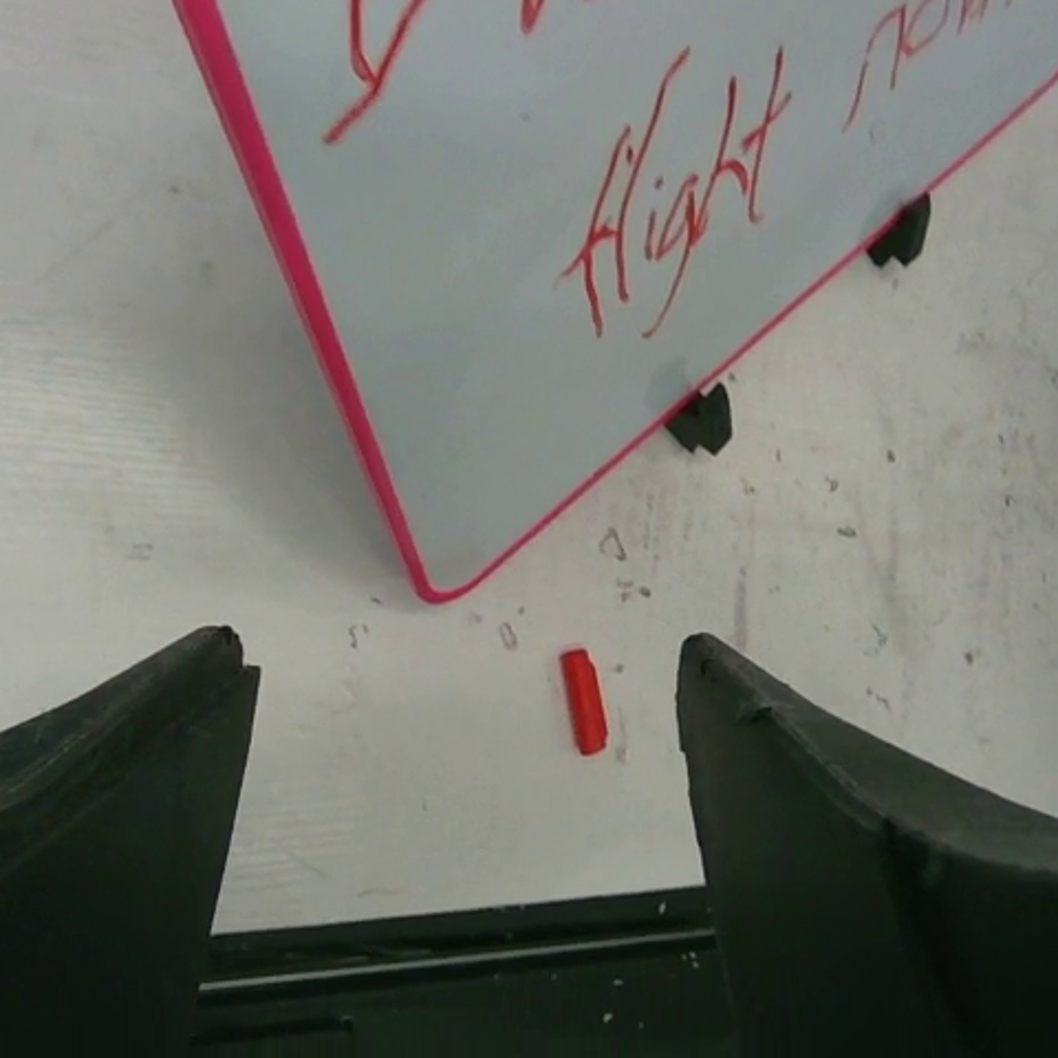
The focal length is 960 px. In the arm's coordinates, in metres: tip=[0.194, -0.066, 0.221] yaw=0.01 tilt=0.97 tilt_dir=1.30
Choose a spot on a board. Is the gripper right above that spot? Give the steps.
Board: at (569, 181)
Spot straight below the gripper: (267, 601)
Offset right in the picture ≈ 0.058 m
Offset up in the picture ≈ 0.112 m
Picture right, in the arm's axes = (cos(yaw), sin(yaw)) = (cos(0.01), sin(0.01)) = (1.000, 0.010)
Picture up, in the arm's axes = (-sin(yaw), cos(yaw)) = (-0.010, 1.000)
Move = offset right × picture right + offset up × picture up = 0.058 × (1.000, 0.010) + 0.112 × (-0.010, 1.000) = (0.057, 0.113) m
New position = tip + move = (0.194, -0.066) + (0.057, 0.113) = (0.251, 0.047) m
Length of the move = √(0.057² + 0.113²) = 0.127 m
Lined up (within 0.02 m)? 0.127 ≥ 0.02, so no
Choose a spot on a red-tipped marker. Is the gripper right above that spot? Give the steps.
Red-tipped marker: at (576, 666)
Spot straight below the gripper: (267, 601)
Offset right in the picture ≈ 0.124 m
Offset up in the picture ≈ -0.028 m
Picture right, in the arm's axes = (cos(yaw), sin(yaw)) = (cos(0.01), sin(0.01)) = (1.000, 0.010)
Picture up, in the arm's axes = (-sin(yaw), cos(yaw)) = (-0.010, 1.000)
Move = offset right × picture right + offset up × picture up = 0.124 × (1.000, 0.010) + (-0.028) × (-0.010, 1.000) = (0.124, -0.027) m
New position = tip + move = (0.194, -0.066) + (0.124, -0.027) = (0.318, -0.093) m
Length of the move = √(0.124² + (-0.027)²) = 0.127 m
Lined up (within 0.02 m)? 0.127 ≥ 0.02, so no
